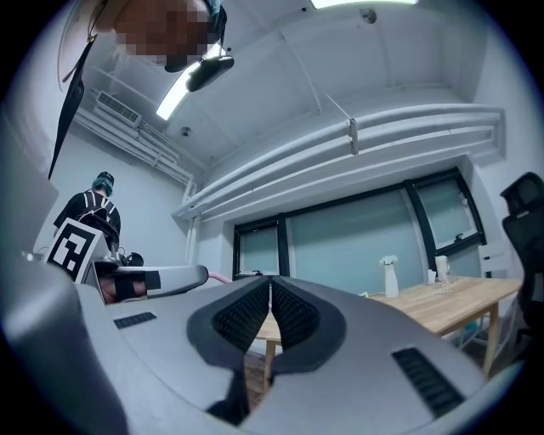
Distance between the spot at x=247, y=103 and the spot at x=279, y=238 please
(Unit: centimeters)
Around 208.0 centimeters.
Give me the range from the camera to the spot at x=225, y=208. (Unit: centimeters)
It's about 198.8 centimeters away.
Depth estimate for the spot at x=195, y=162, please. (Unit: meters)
Maybe 2.470 meters.
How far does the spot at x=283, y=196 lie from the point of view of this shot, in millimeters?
That's 1548 millimeters.
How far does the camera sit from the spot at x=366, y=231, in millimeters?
The camera is 1226 millimeters from the spot at x=366, y=231.
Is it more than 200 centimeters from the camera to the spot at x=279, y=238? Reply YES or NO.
NO
